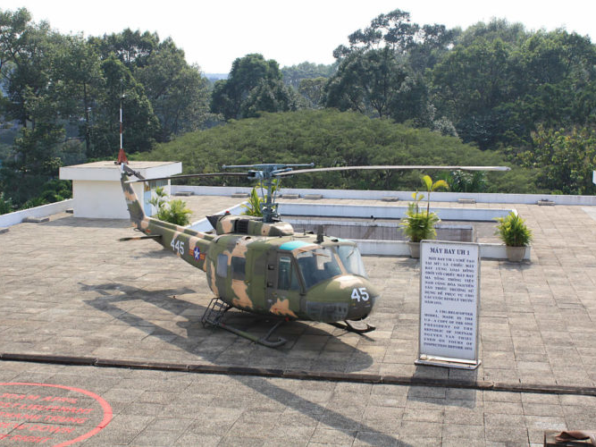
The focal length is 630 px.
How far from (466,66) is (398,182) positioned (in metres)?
27.9

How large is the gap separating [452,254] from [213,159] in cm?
3548

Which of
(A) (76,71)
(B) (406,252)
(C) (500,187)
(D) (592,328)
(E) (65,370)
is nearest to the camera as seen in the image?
(E) (65,370)

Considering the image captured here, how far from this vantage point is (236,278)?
12935 millimetres

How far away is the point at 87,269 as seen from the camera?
18.3 metres

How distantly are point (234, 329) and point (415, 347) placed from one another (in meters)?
3.70

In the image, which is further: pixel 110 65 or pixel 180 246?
pixel 110 65

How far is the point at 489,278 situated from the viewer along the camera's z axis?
17590 mm

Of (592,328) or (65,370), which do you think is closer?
(65,370)

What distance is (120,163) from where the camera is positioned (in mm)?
18598

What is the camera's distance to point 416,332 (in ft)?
43.3

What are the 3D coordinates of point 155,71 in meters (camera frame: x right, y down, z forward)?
(-15.14, -16.13, 66.53)

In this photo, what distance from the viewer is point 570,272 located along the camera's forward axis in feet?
59.7

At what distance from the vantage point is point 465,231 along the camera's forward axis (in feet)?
85.4

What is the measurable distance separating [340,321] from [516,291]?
6037 millimetres

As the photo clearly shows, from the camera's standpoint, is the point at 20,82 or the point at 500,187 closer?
the point at 500,187

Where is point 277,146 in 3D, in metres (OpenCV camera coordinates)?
(-1.49, -5.61, 45.62)

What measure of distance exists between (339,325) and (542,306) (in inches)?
205

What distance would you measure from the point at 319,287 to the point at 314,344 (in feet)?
4.55

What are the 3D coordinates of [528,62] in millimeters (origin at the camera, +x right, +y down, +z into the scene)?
(23132, -16183, 63144)

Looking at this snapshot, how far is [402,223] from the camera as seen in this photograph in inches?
821

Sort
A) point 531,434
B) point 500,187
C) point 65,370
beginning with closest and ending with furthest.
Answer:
point 531,434 → point 65,370 → point 500,187

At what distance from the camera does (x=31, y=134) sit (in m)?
50.9
